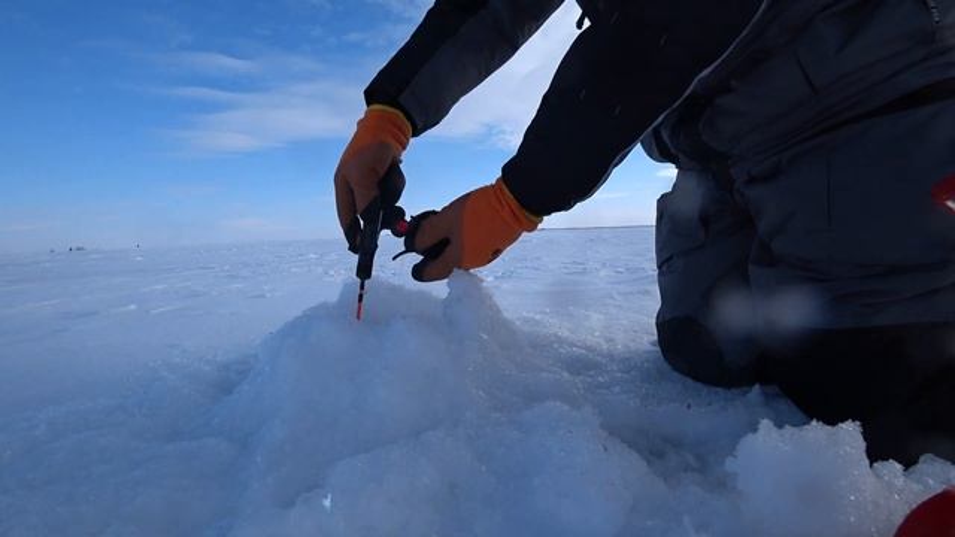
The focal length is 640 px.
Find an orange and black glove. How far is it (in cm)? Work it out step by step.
Pixel: (367, 164)
Edge pixels: (348, 248), (391, 108)
Apparent size = √((391 − 348)² + (248 − 108)²) = 146 px
Physical size ≈ 17.2 cm
Distance = focal length × physical size ÷ apparent size = 640 × 17.2 ÷ 146 = 75.4 cm
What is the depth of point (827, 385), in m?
0.604
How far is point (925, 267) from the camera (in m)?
0.555
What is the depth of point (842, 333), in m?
0.594
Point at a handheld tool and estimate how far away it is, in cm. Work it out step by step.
Pixel: (378, 223)
Edge pixels: (355, 316), (397, 163)
Apparent size = √((397 − 355)² + (316 − 163)²) = 159 px
Physical size ≈ 17.7 cm
Distance = focal length × physical size ÷ apparent size = 640 × 17.7 ÷ 159 = 71.2 cm
